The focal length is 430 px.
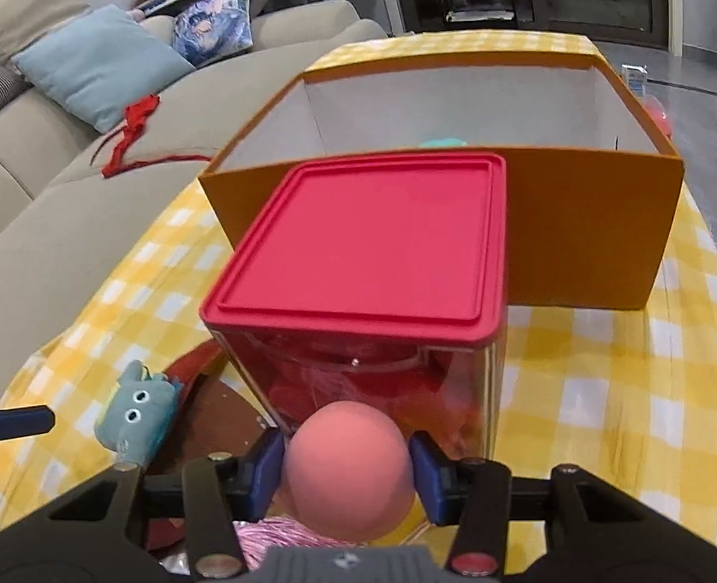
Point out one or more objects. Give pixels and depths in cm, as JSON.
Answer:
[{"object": "pink ball", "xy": [347, 469], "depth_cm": 11.1}, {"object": "open orange box", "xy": [588, 247], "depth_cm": 22.7}]

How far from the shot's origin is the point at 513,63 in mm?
342

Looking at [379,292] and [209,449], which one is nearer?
[379,292]

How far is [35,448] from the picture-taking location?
0.897 feet

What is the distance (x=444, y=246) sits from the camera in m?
0.164

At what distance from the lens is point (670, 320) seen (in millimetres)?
237

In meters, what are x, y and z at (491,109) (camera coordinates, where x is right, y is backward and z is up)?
(0.127, -0.381, 0.176)

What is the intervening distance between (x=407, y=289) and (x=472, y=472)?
0.244 ft

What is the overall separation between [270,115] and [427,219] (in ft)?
0.756

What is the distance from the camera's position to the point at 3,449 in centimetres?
27.4

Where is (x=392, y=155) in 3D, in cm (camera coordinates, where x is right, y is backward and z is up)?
(1.8, -21.8, 7.1)

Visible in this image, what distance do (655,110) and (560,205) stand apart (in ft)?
3.606

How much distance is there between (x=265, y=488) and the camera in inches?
3.85

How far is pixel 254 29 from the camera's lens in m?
1.253

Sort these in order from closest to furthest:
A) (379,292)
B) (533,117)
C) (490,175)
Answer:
(379,292) < (490,175) < (533,117)

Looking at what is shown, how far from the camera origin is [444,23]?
6.965 ft

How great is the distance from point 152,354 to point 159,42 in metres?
1.245

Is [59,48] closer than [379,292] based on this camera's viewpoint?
No
